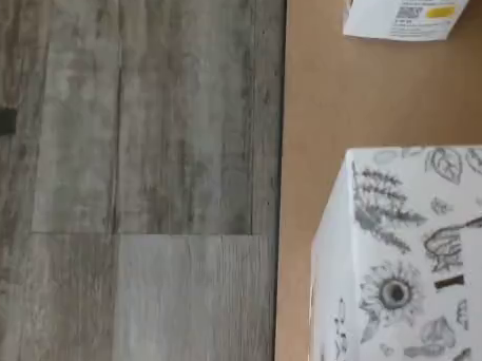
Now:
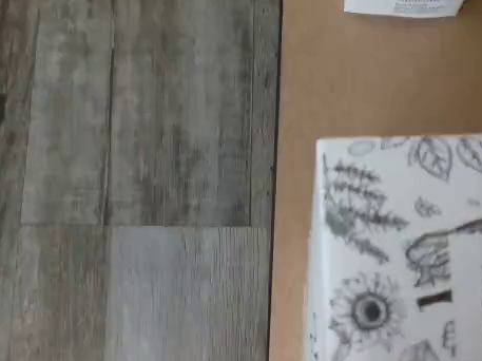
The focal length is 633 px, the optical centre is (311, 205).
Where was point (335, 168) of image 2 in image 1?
[363, 173]
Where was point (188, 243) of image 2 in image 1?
[192, 251]
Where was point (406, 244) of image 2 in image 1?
[424, 237]
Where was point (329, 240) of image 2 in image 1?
[358, 234]
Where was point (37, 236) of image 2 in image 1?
[47, 245]
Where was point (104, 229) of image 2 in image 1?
[112, 237]
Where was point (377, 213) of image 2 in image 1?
[399, 211]
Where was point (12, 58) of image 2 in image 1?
[23, 75]
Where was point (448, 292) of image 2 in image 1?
[461, 277]
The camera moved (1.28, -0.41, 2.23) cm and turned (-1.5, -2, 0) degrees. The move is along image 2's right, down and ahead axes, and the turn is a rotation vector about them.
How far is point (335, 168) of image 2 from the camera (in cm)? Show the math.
Same point in image 1: (363, 173)
Lens distortion: small
With the camera's turn undone = (363, 173) rotated by (1.5, 2, 0) degrees = (385, 156)
Shift in x = 385 - 335 = 50 px
Pixels from centre = 385 - 311 = 74 px
Depth = (focal length * move right - pixels from centre * move ahead) / shift = (633 * 1.28 - 74 * 2.23) / 50 = (810.24 - 165.02) / 50 = 645.22 / 50 = 12.9 cm
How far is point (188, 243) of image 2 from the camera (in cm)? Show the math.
Same point in image 1: (192, 251)
Lens distortion: small
With the camera's turn undone = (192, 251) rotated by (1.5, 2, 0) degrees = (215, 234)
Shift in x = 215 - 188 = 27 px
Pixels from centre = 215 - 311 = -96 px
Depth = (focal length * move right - pixels from centre * move ahead) / shift = (633 * 1.28 - (-96) * 2.23) / 27 = (810.24 - (-214.08)) / 27 = 1024.32 / 27 = 37.9 cm
